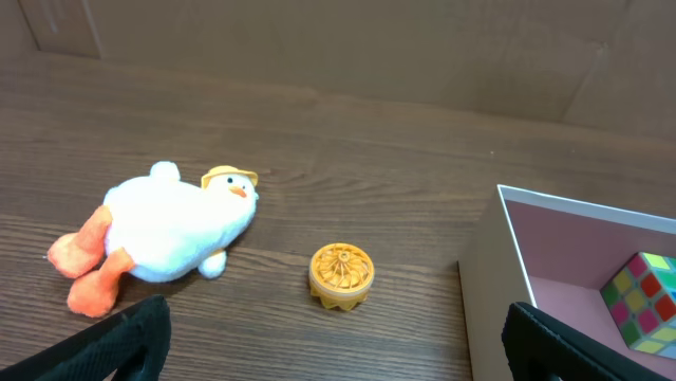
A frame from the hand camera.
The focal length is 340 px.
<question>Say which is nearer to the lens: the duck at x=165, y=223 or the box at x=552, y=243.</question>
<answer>That's the duck.</answer>
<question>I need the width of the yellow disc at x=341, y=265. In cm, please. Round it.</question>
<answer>Somewhere near 5 centimetres.</answer>
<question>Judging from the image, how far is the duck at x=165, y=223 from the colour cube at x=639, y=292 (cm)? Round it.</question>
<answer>That's roughly 37 centimetres.</answer>
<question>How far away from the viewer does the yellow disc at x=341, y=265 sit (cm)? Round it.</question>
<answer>The yellow disc at x=341, y=265 sits about 28 centimetres away.</answer>
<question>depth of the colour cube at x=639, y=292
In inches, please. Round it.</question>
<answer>Somewhere near 11 inches.</answer>
